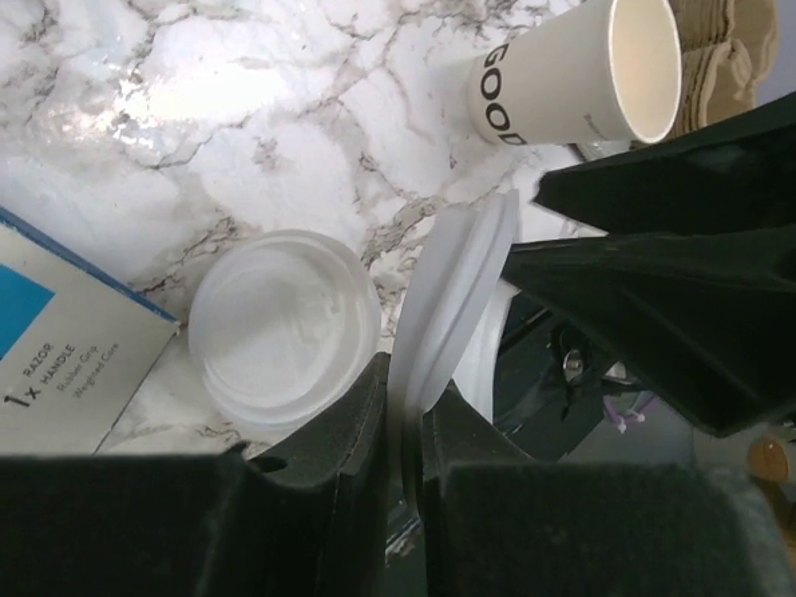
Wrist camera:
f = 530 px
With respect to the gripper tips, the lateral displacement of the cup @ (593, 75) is nine centimetres to the right.
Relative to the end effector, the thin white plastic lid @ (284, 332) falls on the left.
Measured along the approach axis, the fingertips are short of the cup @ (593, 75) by eighteen centimetres.
